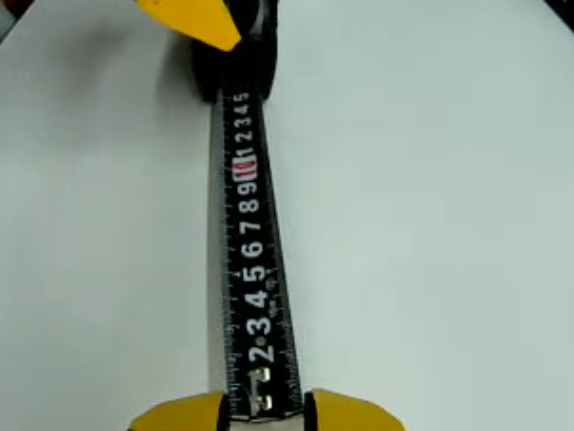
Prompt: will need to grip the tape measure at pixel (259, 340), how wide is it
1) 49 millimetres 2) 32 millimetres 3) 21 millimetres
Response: 3) 21 millimetres

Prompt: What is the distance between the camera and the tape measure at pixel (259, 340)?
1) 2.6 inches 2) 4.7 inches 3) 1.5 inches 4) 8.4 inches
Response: 2) 4.7 inches

